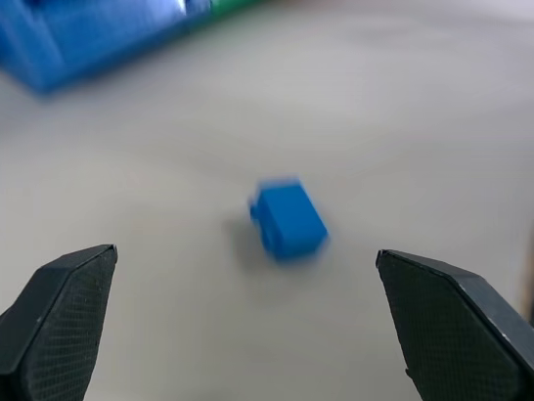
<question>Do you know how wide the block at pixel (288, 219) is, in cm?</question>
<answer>2.5 cm</answer>
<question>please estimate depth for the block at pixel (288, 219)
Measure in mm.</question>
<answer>155 mm</answer>
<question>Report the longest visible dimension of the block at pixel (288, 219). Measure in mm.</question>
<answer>35 mm</answer>
